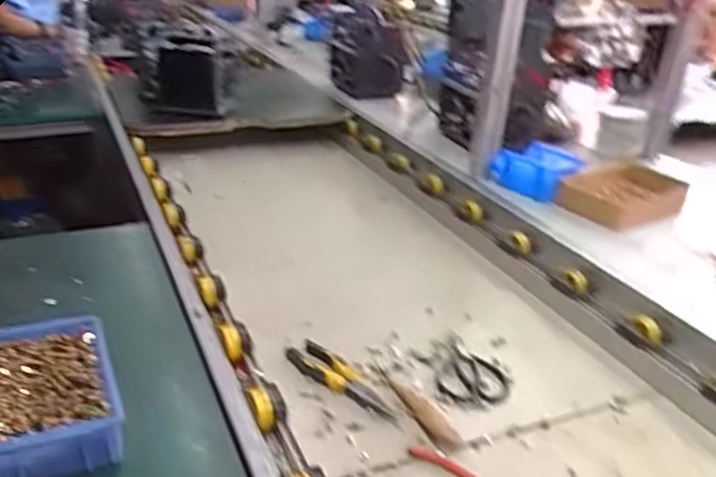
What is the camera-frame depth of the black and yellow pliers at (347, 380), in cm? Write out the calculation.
Opposite edges: (285, 348), (394, 412)
Real size across the view ≈ 17.1 cm
Size in the image = √((394 - 285)² + (412 - 348)²) = 126 px
Focal length ≈ 660 px
Depth = focal length · real size / size in the image = 660 · 17.1 / 126 = 89.6 cm
